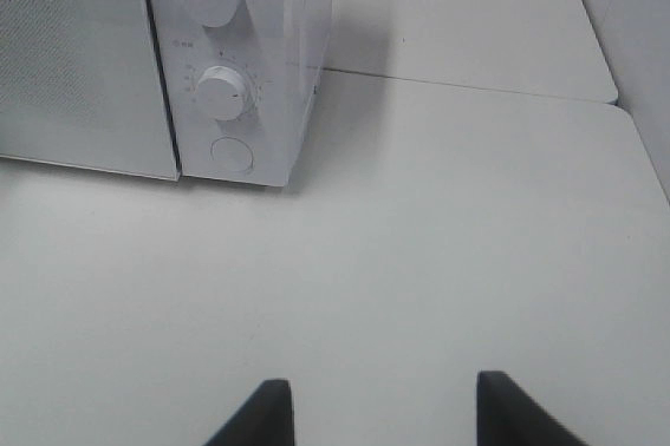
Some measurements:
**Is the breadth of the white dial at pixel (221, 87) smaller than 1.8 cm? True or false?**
False.

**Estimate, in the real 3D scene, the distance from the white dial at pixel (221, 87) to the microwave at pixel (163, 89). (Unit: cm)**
6.1 cm.

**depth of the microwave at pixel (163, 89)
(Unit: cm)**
46.0 cm.

